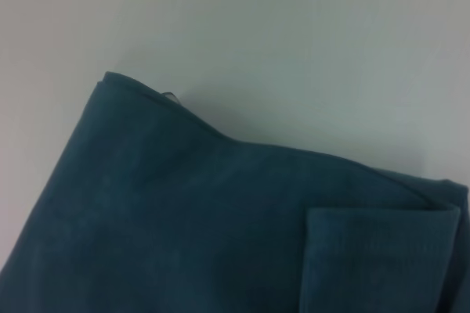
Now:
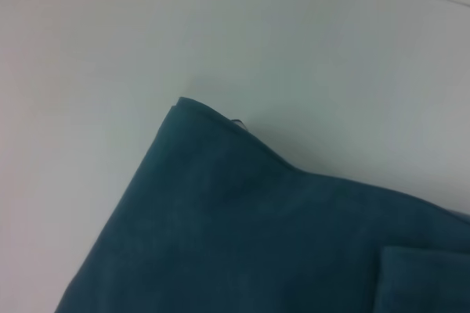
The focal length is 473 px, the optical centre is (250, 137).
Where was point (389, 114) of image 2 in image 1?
[324, 78]
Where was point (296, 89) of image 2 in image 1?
[232, 58]
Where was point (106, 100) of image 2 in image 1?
[34, 81]
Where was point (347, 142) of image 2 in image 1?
[284, 108]
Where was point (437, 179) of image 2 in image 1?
[371, 140]
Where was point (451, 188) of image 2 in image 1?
[385, 148]
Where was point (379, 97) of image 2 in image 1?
[314, 62]
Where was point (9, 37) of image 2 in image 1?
out of view
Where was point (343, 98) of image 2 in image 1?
[279, 65]
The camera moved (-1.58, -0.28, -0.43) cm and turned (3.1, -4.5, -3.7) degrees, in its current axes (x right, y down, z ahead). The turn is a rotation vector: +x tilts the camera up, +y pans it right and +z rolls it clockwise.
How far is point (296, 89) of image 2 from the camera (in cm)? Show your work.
In image 1: (232, 58)
Lens distortion: small
Corrected for the turn = (232, 58) rotated by (-3.1, 4.5, 3.7) degrees = (273, 84)
Disparity in x = 273 - 296 = -23 px
Pixels from centre = 273 - 250 = 23 px
Depth = (focal length * move right - pixels from centre * move ahead) / disparity = (473 * (-1.58) - 23 * (-0.43)) / (-23) = (-747.34 - (-9.89)) / (-23) = -737.45 / (-23) = 32.1 cm
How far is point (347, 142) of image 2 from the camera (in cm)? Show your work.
In image 1: (284, 108)
Lens distortion: small
Corrected for the turn = (284, 108) rotated by (-3.1, 4.5, 3.7) degrees = (323, 137)
Disparity in x = 323 - 347 = -24 px
Pixels from centre = 323 - 250 = 73 px
Depth = (focal length * move right - pixels from centre * move ahead) / disparity = (473 * (-1.58) - 73 * (-0.43)) / (-24) = (-747.34 - (-31.39)) / (-24) = -715.95 / (-24) = 29.8 cm
